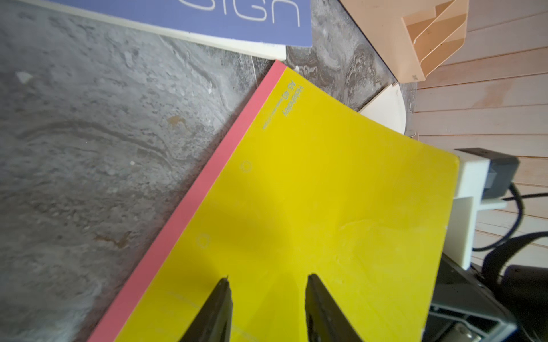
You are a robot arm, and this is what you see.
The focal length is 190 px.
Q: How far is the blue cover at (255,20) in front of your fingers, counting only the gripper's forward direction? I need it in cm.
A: 9.0 cm
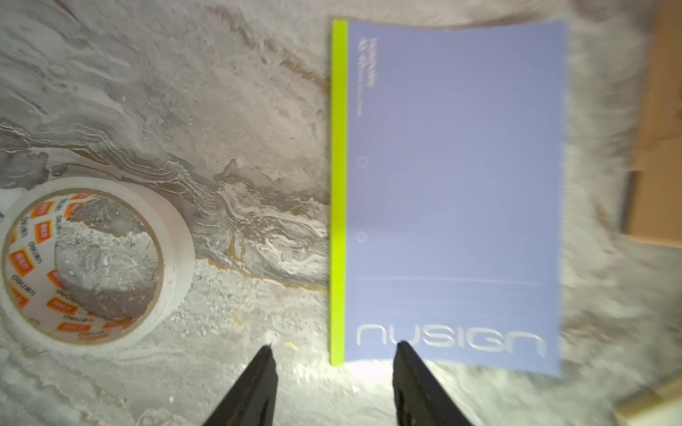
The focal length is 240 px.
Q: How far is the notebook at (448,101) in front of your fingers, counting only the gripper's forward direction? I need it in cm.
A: 12.1 cm
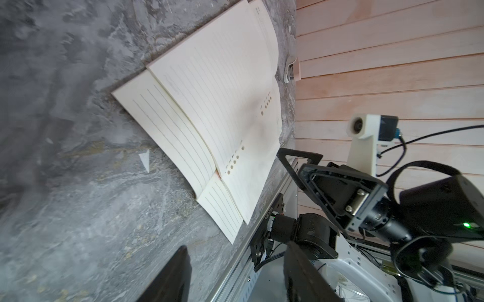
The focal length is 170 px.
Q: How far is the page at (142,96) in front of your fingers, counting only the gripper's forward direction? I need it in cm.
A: 8.5 cm
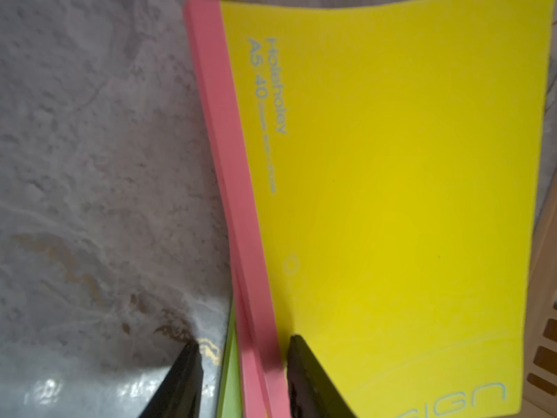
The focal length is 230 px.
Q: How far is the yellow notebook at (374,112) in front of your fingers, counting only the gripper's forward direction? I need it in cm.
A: 3.7 cm
